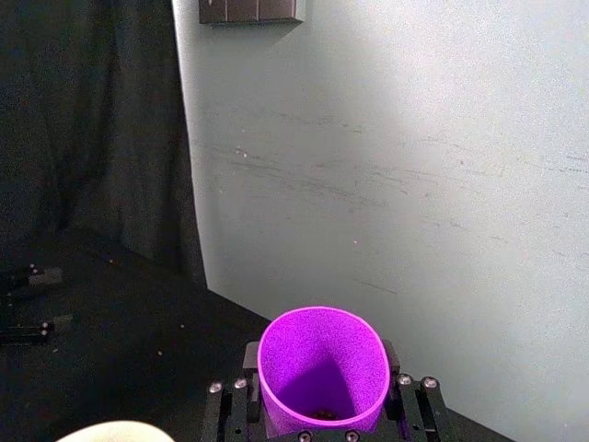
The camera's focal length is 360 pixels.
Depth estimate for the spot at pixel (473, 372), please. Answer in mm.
727 millimetres
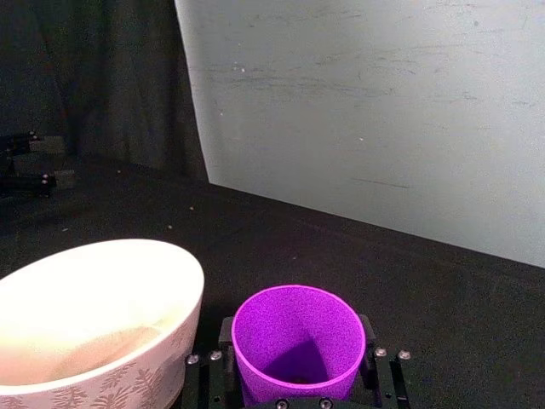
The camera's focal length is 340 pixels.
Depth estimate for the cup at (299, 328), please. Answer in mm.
165 millimetres
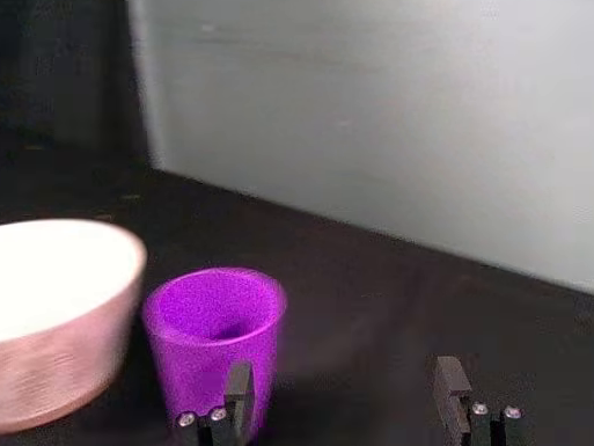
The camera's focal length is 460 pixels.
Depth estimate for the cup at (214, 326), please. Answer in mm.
277 millimetres
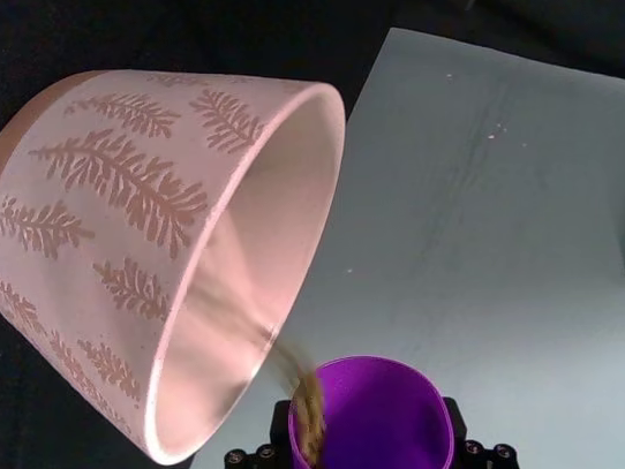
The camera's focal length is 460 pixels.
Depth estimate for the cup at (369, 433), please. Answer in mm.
163 millimetres
